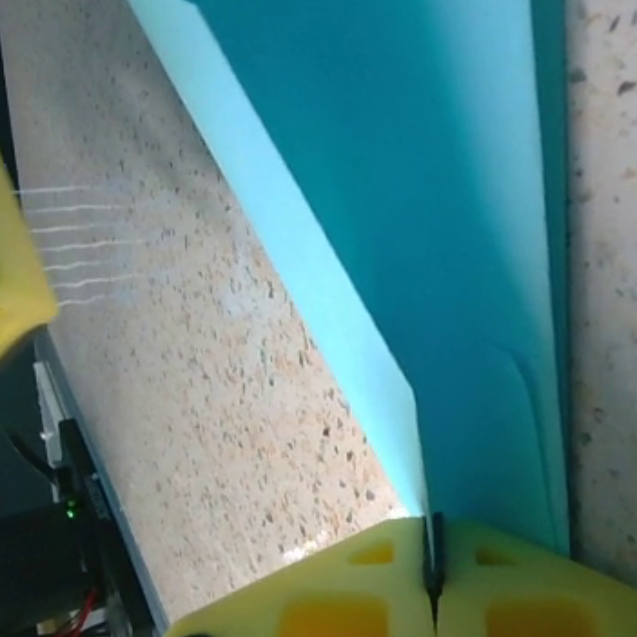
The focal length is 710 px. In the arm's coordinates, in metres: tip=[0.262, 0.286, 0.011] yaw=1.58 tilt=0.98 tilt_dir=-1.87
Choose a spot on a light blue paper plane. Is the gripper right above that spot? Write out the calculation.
Light blue paper plane: pixel (329, 4)
Going straight down, the gripper lands at: (482, 539)
Gap right in the picture ≈ -0.015 m
Gap up in the picture ≈ 0.071 m
Picture right, in the arm's axes = (cos(yaw), sin(yaw)) = (cos(1.58), sin(1.58)) = (-0.009, 1.000)
Picture up, in the arm's axes = (-sin(yaw), cos(yaw)) = (-1.000, -0.009)
Move = gap right · picture right + gap up · picture up = -0.015 · (-0.009, 1.000) + 0.071 · (-1.000, -0.009) = (-0.071, -0.016) m
Target = tip + move = (0.262, 0.286) + (-0.071, -0.016) = (0.191, 0.270) m
Length of the move = √((-0.071)² + (-0.016)²) = 0.073 m
Lined up (within 0.02 m)? 0.073 ≥ 0.02, so no
